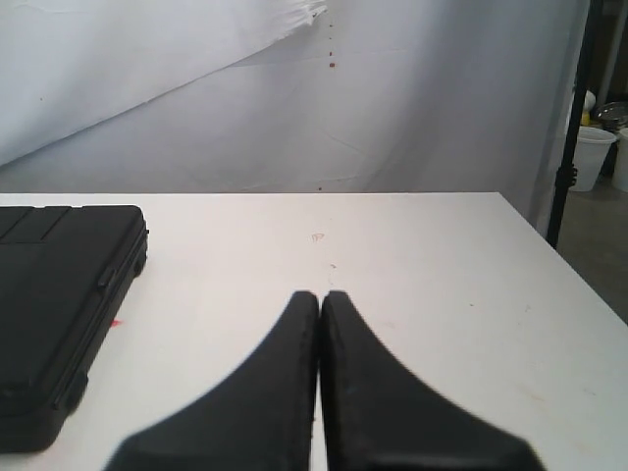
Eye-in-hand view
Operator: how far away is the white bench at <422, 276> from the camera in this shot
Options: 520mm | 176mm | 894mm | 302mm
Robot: 520mm
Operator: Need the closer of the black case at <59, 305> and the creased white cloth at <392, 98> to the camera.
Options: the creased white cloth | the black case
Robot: the black case
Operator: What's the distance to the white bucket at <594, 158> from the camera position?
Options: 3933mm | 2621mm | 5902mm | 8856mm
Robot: 2621mm
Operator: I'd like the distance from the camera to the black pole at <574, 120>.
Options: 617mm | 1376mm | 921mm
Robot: 921mm
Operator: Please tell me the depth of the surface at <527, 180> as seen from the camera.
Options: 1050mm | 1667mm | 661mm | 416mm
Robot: 1050mm
